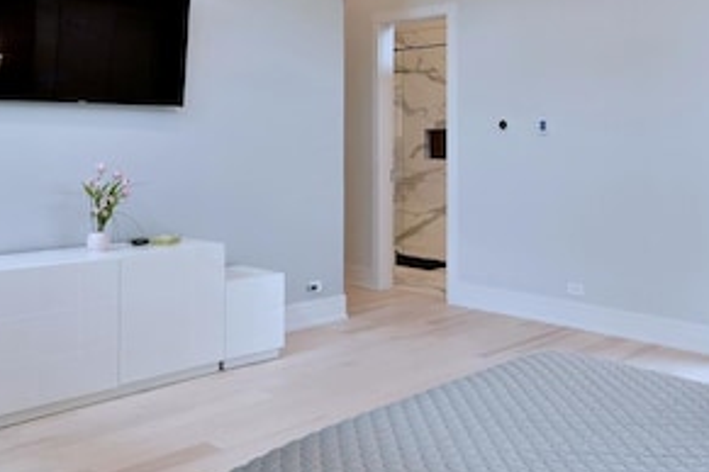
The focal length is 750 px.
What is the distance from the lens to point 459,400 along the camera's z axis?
203 cm

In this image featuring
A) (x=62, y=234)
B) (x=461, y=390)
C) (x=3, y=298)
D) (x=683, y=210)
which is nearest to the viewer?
(x=461, y=390)

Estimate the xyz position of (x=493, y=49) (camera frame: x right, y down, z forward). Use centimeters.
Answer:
(103, -140, 549)

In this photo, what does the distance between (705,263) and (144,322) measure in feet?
10.8

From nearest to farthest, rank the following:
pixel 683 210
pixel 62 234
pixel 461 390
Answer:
pixel 461 390 < pixel 62 234 < pixel 683 210

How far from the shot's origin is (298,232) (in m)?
5.13

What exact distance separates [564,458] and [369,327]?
362 centimetres

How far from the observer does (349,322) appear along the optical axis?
17.6ft

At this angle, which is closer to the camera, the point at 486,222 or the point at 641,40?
the point at 641,40

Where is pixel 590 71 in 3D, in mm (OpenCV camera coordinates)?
(1583, -1122, 5015)

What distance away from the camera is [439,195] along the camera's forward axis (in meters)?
7.59

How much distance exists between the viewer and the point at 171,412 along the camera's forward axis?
3.63 meters

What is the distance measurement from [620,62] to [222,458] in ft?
11.5

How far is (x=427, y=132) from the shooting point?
300 inches

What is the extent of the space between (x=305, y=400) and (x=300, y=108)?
2.07 m

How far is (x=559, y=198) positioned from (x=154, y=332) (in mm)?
2910

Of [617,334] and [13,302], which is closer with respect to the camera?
[13,302]

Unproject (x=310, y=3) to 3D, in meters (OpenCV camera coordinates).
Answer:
(-0.31, -1.62, 5.01)

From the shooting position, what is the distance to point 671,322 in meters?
4.86

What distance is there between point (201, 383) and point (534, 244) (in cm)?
261

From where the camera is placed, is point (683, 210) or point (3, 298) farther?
point (683, 210)

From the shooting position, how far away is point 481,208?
5715mm

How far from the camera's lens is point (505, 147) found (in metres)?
5.52
